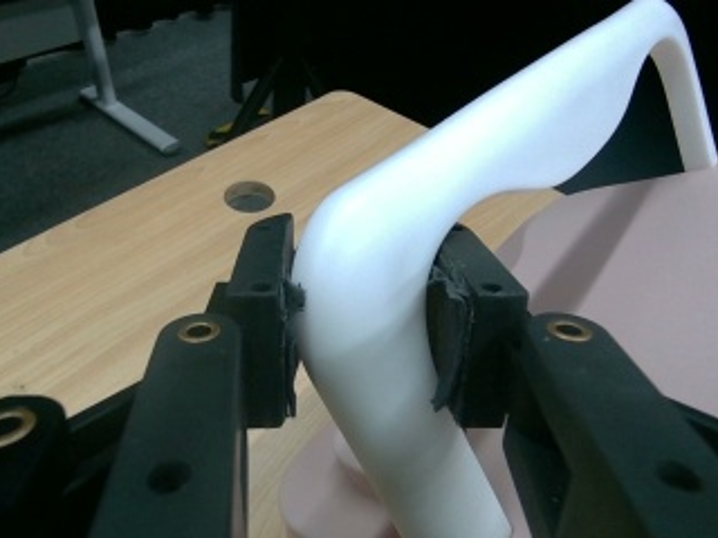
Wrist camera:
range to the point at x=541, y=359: 2.8 in.
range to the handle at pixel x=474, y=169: 4.1 in.
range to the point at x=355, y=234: 3.5 in.
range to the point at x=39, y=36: 56.0 in.
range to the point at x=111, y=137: 62.6 in.
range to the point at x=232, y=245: 16.6 in.
